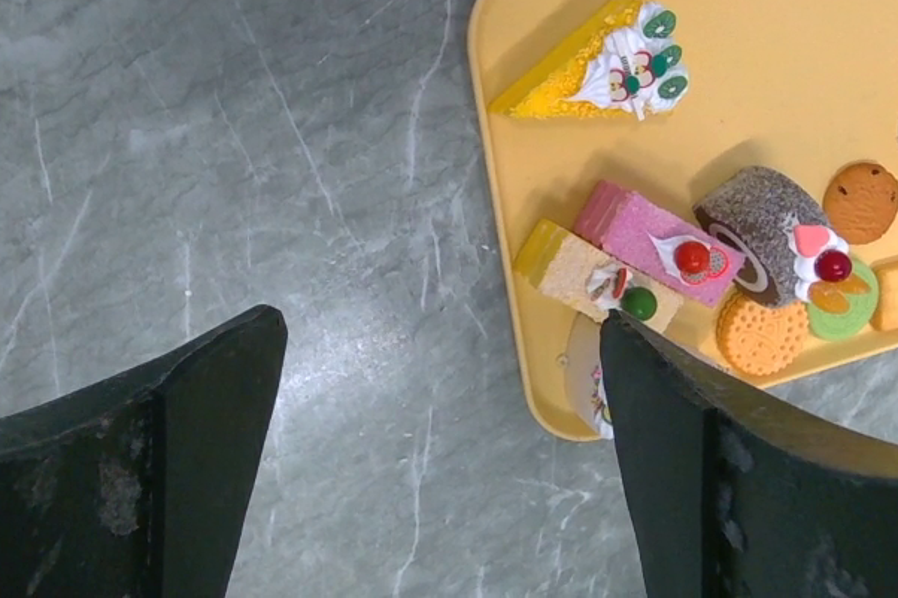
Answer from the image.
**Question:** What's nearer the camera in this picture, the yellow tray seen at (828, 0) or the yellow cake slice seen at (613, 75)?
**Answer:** The yellow cake slice.

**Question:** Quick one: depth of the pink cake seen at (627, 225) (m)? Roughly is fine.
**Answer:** ~0.26 m.

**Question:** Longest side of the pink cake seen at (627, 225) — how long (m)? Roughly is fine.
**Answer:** ~0.07 m.

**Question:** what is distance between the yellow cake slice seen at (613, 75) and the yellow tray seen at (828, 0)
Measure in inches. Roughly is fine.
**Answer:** ~5 in.

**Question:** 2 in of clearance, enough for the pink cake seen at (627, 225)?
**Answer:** Yep.

